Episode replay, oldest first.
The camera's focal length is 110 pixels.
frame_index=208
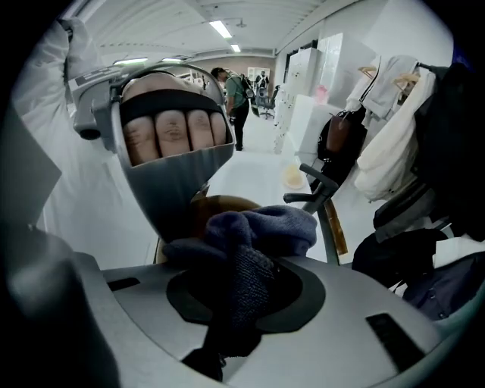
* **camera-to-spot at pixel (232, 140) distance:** 101 mm
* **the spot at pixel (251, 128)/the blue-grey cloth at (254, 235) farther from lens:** the spot at pixel (251, 128)
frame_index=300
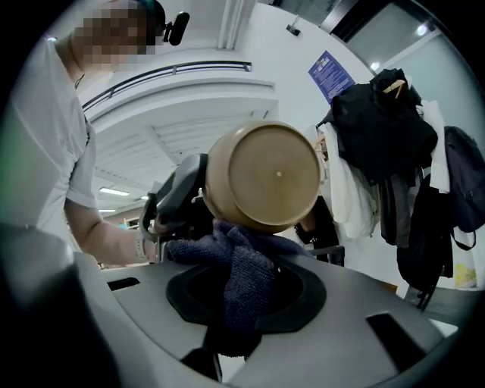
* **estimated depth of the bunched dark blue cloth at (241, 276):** 76 mm
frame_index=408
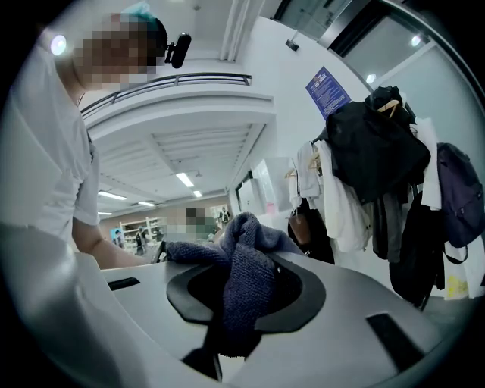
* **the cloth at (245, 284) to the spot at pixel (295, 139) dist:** 1443 mm
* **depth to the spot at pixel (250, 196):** 1848 mm
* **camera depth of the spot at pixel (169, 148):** 2015 mm
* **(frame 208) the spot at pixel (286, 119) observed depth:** 1541 mm
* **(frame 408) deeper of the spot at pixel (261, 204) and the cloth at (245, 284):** the spot at pixel (261, 204)
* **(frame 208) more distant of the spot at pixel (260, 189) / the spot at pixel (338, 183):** the spot at pixel (338, 183)
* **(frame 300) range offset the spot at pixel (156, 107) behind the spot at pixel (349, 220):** 487 mm
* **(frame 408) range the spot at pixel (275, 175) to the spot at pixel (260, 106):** 1055 mm
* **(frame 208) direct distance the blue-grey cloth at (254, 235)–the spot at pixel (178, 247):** 61 mm
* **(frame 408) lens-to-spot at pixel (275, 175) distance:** 1318 mm
